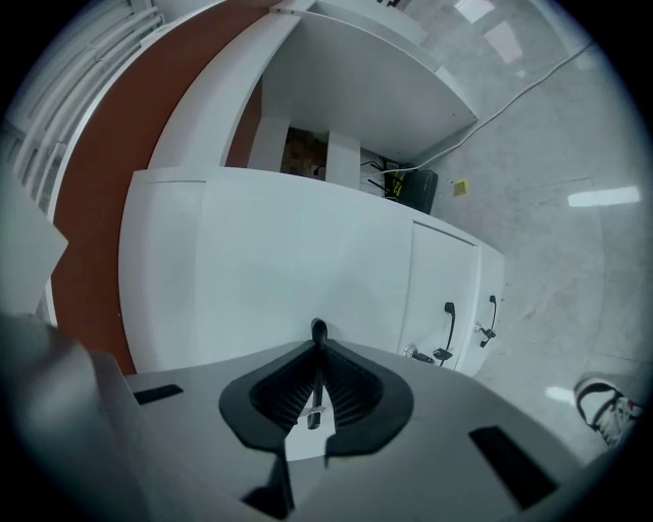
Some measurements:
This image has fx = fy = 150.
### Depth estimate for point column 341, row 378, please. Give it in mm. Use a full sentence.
From the lens, point column 341, row 378 is about 79mm away.

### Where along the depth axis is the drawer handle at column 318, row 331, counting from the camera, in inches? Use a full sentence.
The distance between the lens and the drawer handle at column 318, row 331 is 4.2in.

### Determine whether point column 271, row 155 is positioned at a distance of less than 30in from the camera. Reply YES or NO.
YES

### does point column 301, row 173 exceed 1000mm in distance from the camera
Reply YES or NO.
NO

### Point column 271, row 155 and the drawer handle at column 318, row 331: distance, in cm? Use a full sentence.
The estimated distance from the drawer handle at column 318, row 331 to point column 271, row 155 is 64.1cm.

